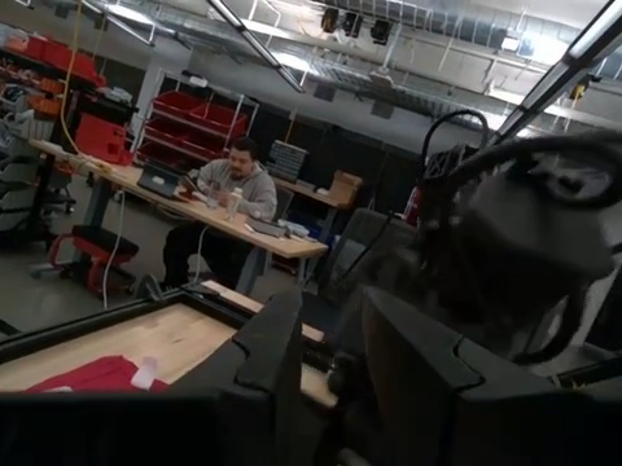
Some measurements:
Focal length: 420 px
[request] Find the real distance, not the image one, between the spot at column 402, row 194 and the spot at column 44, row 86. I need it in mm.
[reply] That's roughly 3583 millimetres.
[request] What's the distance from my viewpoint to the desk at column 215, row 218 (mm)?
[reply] Its depth is about 2340 millimetres.
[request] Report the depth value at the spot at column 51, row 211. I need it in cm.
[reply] 313.8 centimetres, roughly.
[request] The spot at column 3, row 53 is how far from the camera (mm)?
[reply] It's 2662 millimetres away.
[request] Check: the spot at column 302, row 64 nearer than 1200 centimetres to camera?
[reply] yep
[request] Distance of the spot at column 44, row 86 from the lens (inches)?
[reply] About 106.1 inches.
